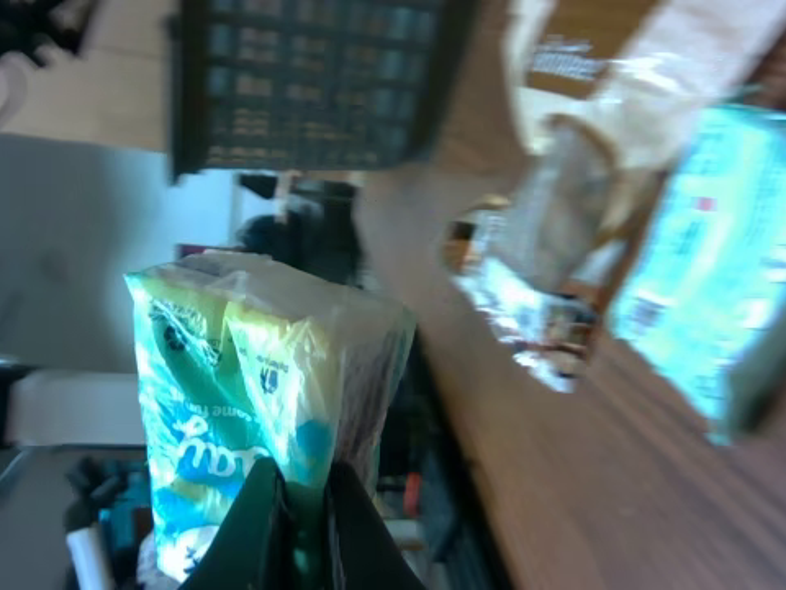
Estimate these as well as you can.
the green packet at (x=737, y=281) horizontal side vs hand	right
end effector to the green packet at (x=737, y=281) axial	10.0 cm
